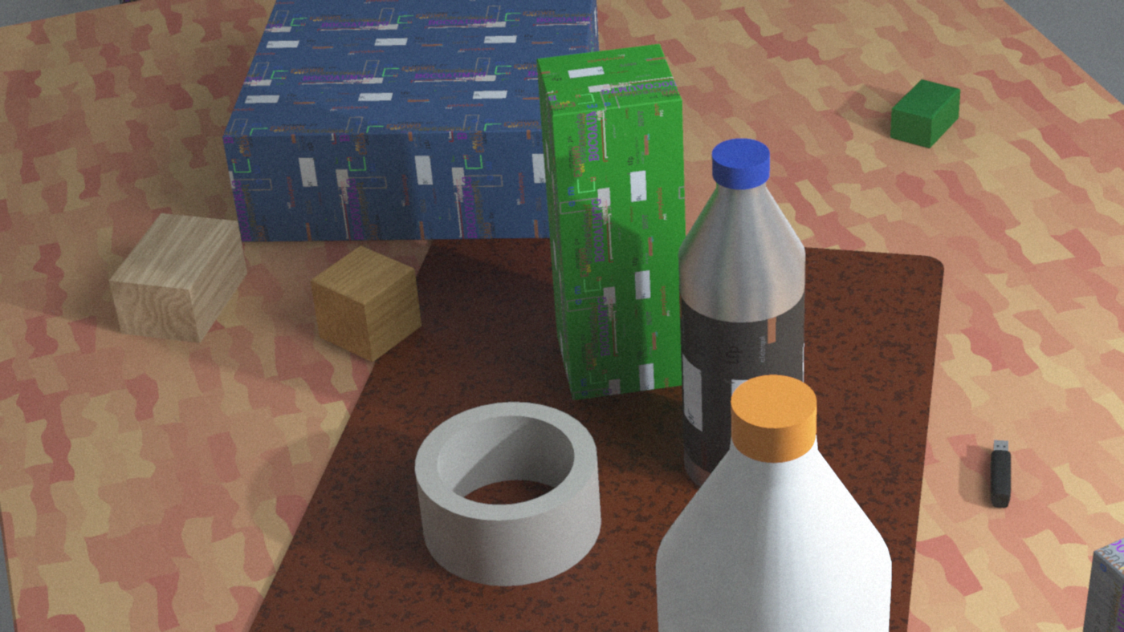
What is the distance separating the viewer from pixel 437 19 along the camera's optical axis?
1431 mm

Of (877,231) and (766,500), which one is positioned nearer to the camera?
(766,500)

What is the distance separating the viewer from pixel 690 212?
1.365 meters

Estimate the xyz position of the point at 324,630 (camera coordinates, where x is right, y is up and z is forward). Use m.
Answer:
(-0.127, -0.169, 1.053)

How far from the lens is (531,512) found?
104.8 centimetres

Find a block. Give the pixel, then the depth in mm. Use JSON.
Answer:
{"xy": [925, 113], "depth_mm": 1402}

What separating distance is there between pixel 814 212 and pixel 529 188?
0.199 m

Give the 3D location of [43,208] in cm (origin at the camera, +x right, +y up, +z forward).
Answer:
(-37.4, 7.7, 141.9)

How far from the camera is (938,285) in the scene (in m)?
1.274

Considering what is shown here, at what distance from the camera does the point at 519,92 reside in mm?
1337

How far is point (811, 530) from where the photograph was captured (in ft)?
2.296

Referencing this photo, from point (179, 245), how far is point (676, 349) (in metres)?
0.343

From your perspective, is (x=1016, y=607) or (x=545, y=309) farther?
(x=545, y=309)

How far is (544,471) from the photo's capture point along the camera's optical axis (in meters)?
1.133

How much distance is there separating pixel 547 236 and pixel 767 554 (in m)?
0.665

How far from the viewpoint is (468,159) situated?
131.1 cm

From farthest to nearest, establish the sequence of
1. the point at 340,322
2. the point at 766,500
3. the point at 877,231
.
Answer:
the point at 877,231 → the point at 340,322 → the point at 766,500

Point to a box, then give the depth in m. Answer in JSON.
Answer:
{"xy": [614, 216], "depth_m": 1.125}

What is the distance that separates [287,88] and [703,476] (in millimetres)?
439
